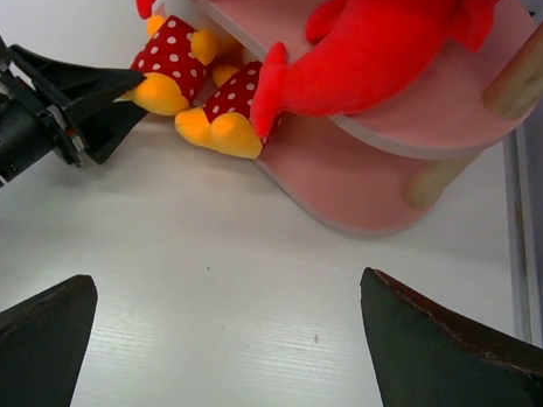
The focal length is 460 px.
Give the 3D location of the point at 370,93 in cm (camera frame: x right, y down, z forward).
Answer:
(5.9, -6.6, 28.5)

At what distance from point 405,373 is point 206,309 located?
13.95 inches

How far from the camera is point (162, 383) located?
41.5cm

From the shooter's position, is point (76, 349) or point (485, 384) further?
point (76, 349)

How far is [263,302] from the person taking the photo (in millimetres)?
452

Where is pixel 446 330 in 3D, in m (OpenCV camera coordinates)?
(0.035, 0.025, 0.093)

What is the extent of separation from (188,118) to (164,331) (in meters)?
0.208

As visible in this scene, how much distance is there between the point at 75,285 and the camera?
0.129 metres

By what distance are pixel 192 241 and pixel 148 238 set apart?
0.045 m

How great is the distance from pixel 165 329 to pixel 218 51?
0.918 ft

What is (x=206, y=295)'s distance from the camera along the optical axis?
1.476 ft

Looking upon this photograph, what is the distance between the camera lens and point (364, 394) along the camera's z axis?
425 millimetres

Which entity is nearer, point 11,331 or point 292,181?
point 11,331

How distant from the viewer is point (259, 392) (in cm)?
41.8

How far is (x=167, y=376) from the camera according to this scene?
16.43 inches

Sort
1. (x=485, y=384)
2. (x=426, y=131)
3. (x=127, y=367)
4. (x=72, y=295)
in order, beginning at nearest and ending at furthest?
(x=485, y=384) < (x=72, y=295) < (x=426, y=131) < (x=127, y=367)

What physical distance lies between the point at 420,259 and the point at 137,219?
0.296 metres

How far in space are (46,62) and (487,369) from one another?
1.416 ft

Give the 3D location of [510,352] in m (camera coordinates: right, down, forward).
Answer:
(0.041, 0.026, 0.081)

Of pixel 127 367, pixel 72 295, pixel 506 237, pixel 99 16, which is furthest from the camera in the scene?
pixel 99 16

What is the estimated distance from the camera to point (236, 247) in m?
0.472

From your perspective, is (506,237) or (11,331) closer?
(11,331)

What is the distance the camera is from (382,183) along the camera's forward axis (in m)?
0.482
